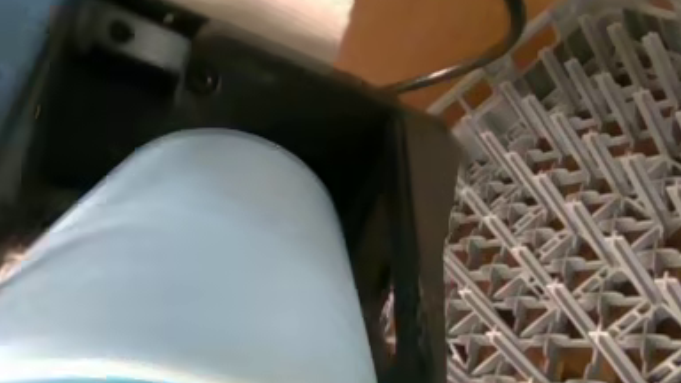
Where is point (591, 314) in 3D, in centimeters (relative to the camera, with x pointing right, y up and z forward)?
(20.4, -10.0, 44.9)

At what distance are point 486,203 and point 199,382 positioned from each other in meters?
0.564

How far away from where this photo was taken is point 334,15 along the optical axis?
6.01 inches

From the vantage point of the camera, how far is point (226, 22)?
0.508 feet

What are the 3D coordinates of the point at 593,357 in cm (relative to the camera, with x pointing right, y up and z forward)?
(19.0, -12.4, 41.4)

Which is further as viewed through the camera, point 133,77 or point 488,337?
point 488,337

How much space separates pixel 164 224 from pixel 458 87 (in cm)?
59.4

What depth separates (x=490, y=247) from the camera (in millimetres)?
561

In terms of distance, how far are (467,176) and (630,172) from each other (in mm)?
240

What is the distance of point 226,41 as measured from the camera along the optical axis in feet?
0.483

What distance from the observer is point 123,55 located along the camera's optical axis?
0.489 ft

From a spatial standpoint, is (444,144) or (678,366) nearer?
(444,144)

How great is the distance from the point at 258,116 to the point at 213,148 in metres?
0.017

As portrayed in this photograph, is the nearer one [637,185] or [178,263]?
[178,263]

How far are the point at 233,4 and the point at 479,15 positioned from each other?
727 mm

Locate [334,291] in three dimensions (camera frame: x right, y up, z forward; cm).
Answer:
(-0.1, -1.9, 10.7)

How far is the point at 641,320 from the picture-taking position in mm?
406

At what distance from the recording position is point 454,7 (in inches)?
31.56

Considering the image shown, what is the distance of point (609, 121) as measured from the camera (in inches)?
22.25

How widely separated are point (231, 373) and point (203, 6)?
4.27 inches

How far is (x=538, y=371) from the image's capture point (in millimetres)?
433

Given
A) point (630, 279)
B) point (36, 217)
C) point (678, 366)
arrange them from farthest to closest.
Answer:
point (630, 279)
point (678, 366)
point (36, 217)

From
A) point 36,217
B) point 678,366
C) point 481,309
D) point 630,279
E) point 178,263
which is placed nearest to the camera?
point 178,263
